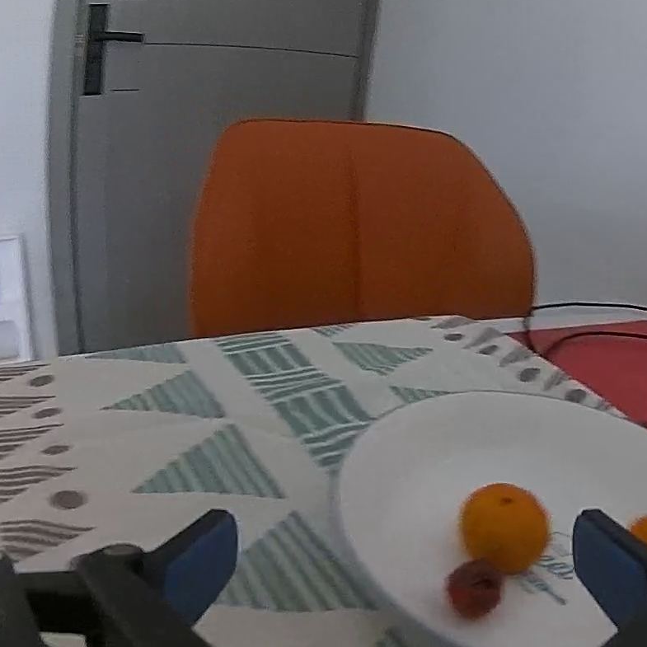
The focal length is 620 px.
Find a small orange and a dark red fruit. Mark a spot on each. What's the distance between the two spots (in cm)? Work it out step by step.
Small orange: at (504, 520), depth ≈ 26.2 cm
Dark red fruit: at (476, 583), depth ≈ 23.9 cm
Difference across the image ≈ 2.6 cm
Depth difference = 26.2 − 23.9 = 2.3 cm
Straight-line distance = √(difference across the image² + depth difference²) = √(2.6² + 2.3²) = 3.5 cm
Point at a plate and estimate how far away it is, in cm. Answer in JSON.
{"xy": [407, 475], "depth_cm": 30.3}
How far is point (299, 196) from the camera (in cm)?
70.5
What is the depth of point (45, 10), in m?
1.089
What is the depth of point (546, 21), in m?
1.032
